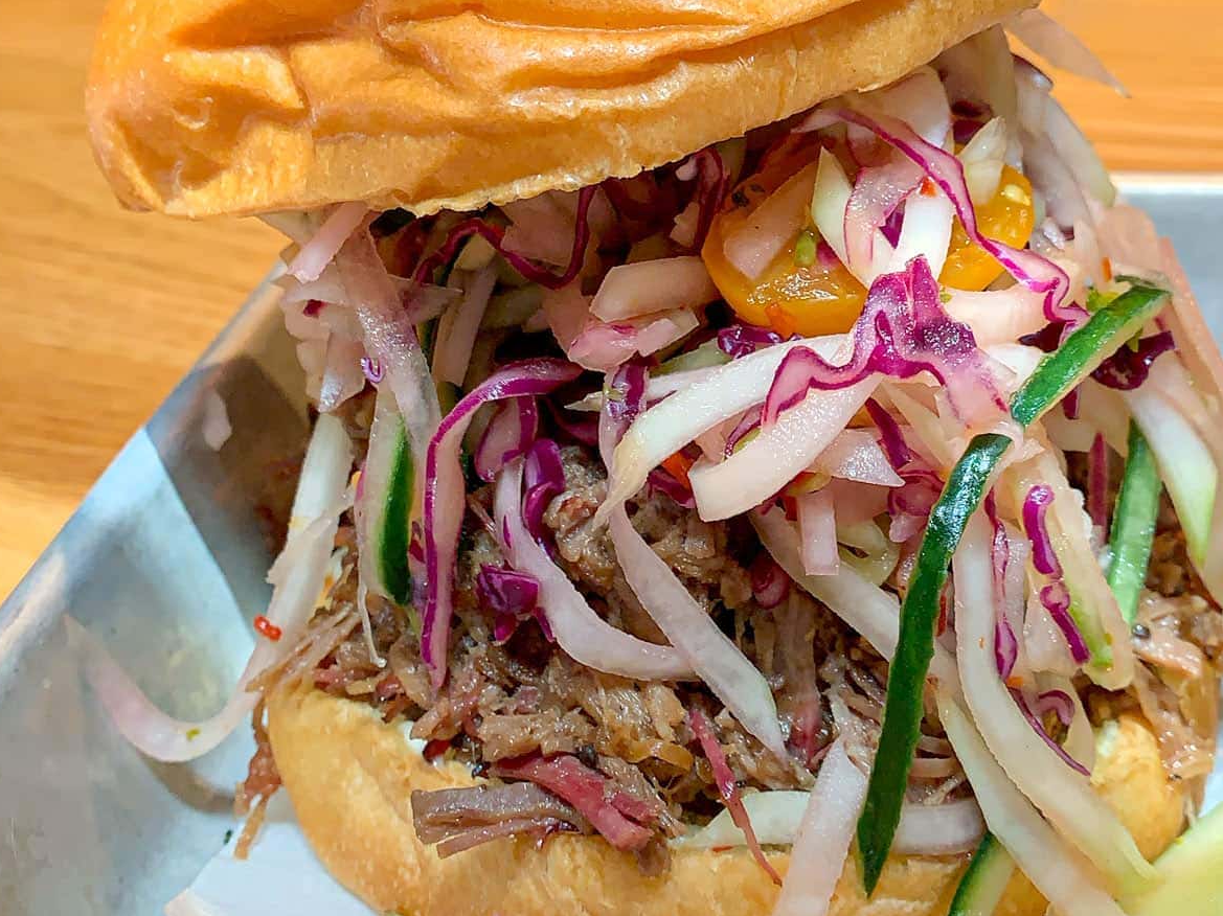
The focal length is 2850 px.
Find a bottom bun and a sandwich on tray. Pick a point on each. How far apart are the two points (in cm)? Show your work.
Bottom bun: at (599, 880), depth ≈ 30.7 cm
Sandwich on tray: at (707, 384), depth ≈ 31.0 cm
Gap in the image plane ≈ 5.4 cm
Depth gap = 31.0 − 30.7 = 0.3 cm
Distance = √(gap in the image plane² + depth gap²) = √(5.4² + 0.3²) = 5.4 cm
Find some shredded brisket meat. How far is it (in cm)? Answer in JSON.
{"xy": [634, 727], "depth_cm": 31.3}
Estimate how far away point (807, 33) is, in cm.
29.9
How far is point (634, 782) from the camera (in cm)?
31.2
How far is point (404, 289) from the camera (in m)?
0.338
